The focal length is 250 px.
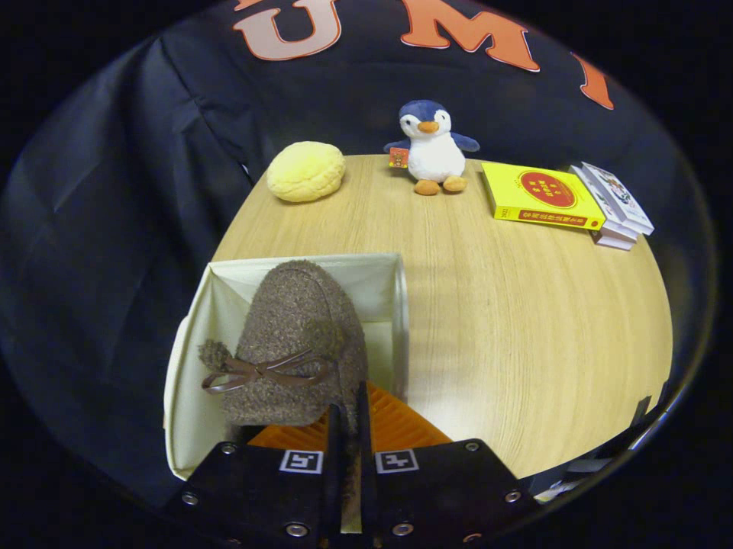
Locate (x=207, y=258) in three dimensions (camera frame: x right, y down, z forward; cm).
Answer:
(-66.9, -8.7, 90.6)

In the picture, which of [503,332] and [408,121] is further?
[408,121]

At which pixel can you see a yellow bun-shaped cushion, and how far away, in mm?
[306, 171], 436 mm

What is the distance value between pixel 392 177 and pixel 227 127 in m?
0.646

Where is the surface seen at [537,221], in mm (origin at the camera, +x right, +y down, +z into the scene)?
(343, -124, 405)

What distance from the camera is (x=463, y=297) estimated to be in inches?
14.05

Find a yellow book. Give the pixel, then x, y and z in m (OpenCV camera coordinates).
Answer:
(543, 197), at (0.365, -0.185, 0.396)

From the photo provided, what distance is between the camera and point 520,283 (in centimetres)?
35.6

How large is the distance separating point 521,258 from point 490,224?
97 millimetres

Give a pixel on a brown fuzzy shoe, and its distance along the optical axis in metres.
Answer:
[298, 335], 0.131 metres

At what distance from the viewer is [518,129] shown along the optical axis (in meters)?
0.473

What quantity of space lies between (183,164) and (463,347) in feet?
3.220

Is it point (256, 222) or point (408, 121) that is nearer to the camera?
point (408, 121)

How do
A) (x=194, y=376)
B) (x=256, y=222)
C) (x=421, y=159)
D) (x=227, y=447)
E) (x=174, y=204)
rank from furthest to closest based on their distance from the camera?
1. (x=174, y=204)
2. (x=256, y=222)
3. (x=421, y=159)
4. (x=194, y=376)
5. (x=227, y=447)

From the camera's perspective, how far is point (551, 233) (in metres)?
0.401

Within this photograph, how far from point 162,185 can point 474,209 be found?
96.4 centimetres

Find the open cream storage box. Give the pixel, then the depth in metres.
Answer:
[192, 358], 0.189 metres

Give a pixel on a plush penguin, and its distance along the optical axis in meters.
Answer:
(432, 149), 0.426 meters

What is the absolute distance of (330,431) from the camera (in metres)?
0.085

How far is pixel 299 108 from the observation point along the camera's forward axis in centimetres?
58.6

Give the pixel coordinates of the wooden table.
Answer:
(524,335)

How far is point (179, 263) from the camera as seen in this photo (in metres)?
0.754

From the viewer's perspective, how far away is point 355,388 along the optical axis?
0.125 m
